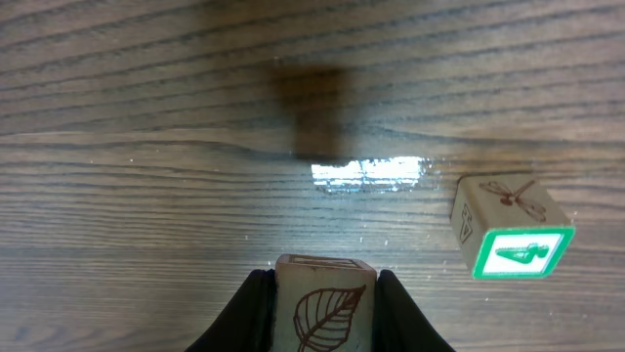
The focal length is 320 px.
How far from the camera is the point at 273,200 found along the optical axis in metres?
0.149

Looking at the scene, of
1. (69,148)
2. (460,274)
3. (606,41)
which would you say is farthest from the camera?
(460,274)

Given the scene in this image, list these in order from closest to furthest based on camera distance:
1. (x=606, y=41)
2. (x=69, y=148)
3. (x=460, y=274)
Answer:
(x=606, y=41) < (x=69, y=148) < (x=460, y=274)

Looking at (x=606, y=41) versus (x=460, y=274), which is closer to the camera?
(x=606, y=41)

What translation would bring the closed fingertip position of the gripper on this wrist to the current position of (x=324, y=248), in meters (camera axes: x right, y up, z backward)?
(0.007, -0.004, -0.071)

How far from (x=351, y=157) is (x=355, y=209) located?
2.9 cm

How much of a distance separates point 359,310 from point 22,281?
233 millimetres

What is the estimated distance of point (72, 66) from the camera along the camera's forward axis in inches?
4.53

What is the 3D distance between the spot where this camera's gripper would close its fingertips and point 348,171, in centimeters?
5.7

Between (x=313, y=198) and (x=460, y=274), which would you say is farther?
(x=460, y=274)

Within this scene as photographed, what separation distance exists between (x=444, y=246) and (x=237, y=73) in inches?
5.02

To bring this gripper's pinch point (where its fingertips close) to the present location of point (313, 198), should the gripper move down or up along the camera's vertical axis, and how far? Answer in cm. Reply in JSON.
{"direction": "up", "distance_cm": 2.4}

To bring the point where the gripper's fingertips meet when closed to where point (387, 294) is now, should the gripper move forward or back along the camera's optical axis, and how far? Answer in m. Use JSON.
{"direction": "back", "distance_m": 0.018}

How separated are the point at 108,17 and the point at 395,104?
0.337 feet

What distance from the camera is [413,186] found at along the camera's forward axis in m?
0.139

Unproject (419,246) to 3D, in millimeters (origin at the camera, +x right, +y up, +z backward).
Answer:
(54, -36, -161)

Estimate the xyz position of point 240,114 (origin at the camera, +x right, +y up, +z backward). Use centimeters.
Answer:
(-2.8, 2.4, -12.3)

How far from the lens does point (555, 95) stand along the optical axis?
0.111m

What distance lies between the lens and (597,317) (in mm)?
189

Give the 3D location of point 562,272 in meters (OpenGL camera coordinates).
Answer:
(0.133, -0.051, -0.168)

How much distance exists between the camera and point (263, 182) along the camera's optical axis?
0.142 m

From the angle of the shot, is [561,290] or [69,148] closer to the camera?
[69,148]

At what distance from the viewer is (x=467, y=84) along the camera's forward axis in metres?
0.111

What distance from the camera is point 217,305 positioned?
0.205 meters

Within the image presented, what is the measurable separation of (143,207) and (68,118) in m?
0.050

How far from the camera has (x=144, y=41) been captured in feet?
0.356

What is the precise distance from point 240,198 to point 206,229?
30mm
